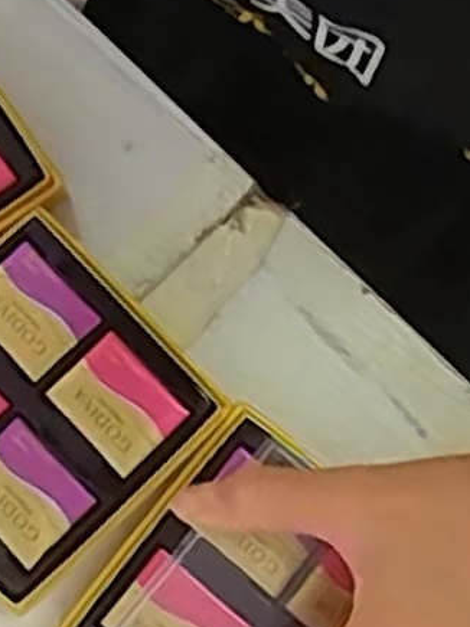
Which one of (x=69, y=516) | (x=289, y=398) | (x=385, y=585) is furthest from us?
(x=289, y=398)

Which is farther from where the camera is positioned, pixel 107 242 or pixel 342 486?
pixel 107 242

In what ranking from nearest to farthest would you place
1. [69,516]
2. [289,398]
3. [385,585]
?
[385,585] < [69,516] < [289,398]

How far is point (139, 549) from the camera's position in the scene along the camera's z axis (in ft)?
1.061

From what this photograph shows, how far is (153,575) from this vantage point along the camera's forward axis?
32.3 cm

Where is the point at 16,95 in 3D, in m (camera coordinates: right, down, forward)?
(-0.083, -0.082, 0.359)

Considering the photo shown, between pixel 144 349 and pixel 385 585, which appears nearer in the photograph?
pixel 385 585

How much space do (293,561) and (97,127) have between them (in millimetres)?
170

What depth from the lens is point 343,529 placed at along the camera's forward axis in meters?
0.283

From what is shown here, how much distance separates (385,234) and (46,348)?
0.670ft

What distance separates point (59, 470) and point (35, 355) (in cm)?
3.9

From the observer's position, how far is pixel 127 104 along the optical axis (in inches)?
14.42

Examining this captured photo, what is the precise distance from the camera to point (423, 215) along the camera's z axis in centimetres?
46.8

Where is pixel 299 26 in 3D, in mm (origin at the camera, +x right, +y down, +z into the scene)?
(21, -96, 322)

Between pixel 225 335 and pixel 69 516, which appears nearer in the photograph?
pixel 69 516

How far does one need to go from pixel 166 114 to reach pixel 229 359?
96 millimetres

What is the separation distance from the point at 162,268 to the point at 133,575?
109mm

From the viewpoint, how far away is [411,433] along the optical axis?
14.18 inches

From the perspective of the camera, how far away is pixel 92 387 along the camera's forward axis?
326 millimetres

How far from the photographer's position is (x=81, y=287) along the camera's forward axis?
33.4 cm

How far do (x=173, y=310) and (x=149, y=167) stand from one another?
5.5cm

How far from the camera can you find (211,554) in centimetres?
32.9

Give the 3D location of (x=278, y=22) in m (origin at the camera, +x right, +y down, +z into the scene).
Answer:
(0.015, -0.100, 0.330)
